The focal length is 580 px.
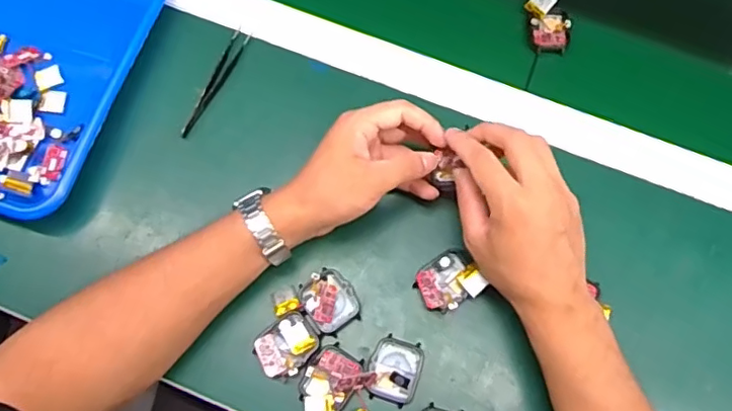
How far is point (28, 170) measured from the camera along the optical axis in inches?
18.96

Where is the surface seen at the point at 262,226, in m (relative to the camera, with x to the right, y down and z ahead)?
(-0.073, 0.015, 0.409)

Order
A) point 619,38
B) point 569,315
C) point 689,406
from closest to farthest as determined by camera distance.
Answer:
point 569,315 < point 689,406 < point 619,38

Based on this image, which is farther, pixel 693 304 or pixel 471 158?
pixel 693 304

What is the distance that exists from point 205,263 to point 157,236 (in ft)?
0.29

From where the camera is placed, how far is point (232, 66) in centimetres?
50.9

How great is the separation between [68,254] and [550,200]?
375 mm

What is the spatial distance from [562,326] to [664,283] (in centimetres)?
13.2

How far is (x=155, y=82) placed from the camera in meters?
0.50

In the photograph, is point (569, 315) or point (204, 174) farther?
point (204, 174)

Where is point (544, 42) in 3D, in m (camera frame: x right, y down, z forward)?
(0.160, -0.147, 0.514)

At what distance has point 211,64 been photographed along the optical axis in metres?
0.51

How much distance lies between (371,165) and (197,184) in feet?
0.53

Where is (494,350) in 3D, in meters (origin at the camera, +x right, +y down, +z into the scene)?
(0.099, 0.112, 0.440)

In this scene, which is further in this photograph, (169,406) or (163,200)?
(169,406)

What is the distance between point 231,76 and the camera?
1.664 ft

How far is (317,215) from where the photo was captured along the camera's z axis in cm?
41.1

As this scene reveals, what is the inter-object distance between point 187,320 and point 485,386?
0.22 metres

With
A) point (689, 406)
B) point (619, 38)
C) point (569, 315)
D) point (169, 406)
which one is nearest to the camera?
point (569, 315)

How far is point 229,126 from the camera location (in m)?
0.49

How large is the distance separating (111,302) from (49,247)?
117 mm

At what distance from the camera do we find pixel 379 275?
45.9cm

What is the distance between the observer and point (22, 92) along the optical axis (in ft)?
1.62
